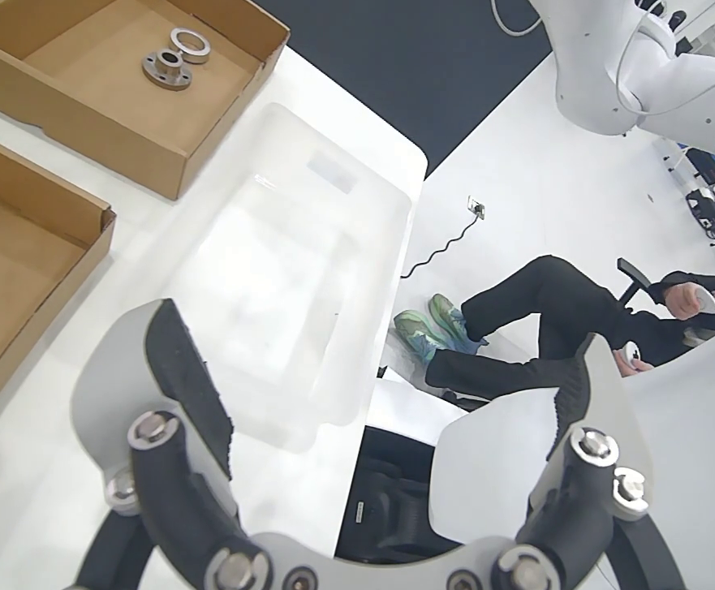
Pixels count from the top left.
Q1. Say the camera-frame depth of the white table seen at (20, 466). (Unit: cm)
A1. 26.8

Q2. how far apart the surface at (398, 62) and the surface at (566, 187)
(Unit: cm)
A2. 262.3

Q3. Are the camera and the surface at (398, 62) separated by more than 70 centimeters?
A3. yep

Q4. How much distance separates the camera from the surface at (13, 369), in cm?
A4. 27.9

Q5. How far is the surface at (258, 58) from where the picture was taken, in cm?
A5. 59.8

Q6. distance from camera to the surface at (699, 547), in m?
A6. 0.248

